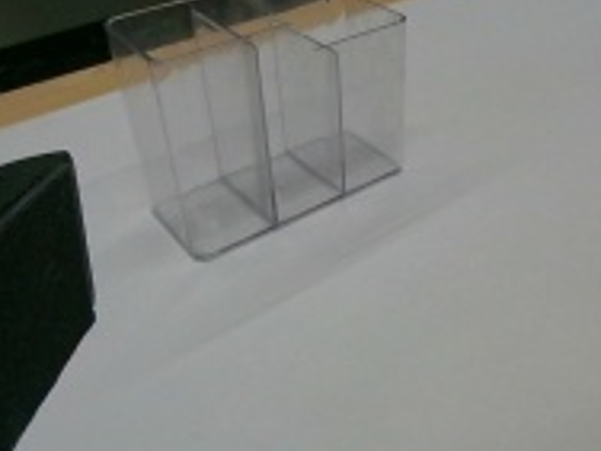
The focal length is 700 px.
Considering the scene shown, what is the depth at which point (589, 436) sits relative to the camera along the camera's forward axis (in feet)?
0.777

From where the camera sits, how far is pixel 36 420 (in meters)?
0.270

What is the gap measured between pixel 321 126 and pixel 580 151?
0.157m

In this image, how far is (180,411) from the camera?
0.267m

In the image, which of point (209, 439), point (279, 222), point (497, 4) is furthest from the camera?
point (497, 4)

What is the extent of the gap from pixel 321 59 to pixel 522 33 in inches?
10.90

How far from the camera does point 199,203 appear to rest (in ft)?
1.091

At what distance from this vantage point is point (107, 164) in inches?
16.39

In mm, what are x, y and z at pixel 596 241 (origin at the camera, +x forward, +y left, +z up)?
(319, -140, -8)

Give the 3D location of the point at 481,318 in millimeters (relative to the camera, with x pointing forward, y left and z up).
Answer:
(288, -76, -39)

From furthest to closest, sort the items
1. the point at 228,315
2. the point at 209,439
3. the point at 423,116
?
the point at 423,116 > the point at 228,315 > the point at 209,439

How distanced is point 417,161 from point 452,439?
0.186 m

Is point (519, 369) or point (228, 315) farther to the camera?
point (228, 315)

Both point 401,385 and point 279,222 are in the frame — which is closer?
point 401,385

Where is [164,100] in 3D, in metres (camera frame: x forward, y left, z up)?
(0.304, 0.058, 0.054)

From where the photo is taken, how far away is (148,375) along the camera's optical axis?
0.928 feet

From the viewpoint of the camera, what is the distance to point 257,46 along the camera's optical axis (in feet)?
0.958

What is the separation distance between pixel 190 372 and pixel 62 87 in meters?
0.345

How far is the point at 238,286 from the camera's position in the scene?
1.053 ft

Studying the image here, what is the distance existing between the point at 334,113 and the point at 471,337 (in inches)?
4.95

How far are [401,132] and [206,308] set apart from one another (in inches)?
5.48

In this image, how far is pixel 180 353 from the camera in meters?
0.290

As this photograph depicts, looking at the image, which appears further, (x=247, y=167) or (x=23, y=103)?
(x=23, y=103)
